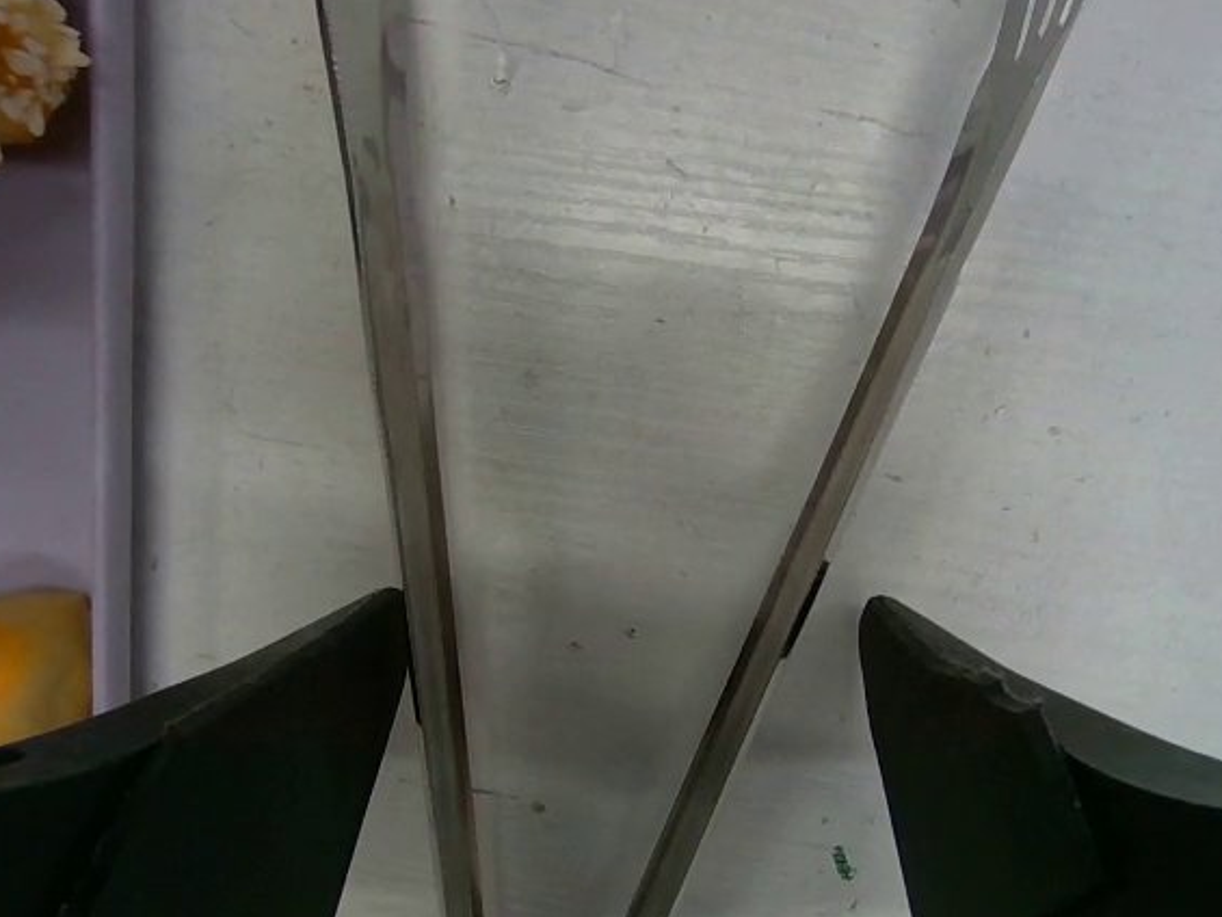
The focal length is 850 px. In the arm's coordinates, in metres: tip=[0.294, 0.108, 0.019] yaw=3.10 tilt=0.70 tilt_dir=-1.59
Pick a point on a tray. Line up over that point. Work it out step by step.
Tray: at (52, 217)
Where the gripper would land: (633, 604)
Gap right in the picture ≈ -0.097 m
Gap up in the picture ≈ 0.067 m
Picture right, in the arm's axes = (cos(yaw), sin(yaw)) = (cos(3.10), sin(3.10)) = (-0.999, 0.042)
Picture up, in the arm's axes = (-sin(yaw), cos(yaw)) = (-0.042, -0.999)
Move = gap right · picture right + gap up · picture up = -0.097 · (-0.999, 0.042) + 0.067 · (-0.042, -0.999) = (0.094, -0.071) m
Goal = tip + move = (0.294, 0.108) + (0.094, -0.071) = (0.388, 0.037) m
Distance to move = √(0.094² + (-0.071)²) = 0.118 m
Already lined up (within 0.02 m)? 0.118 ≥ 0.02, so no
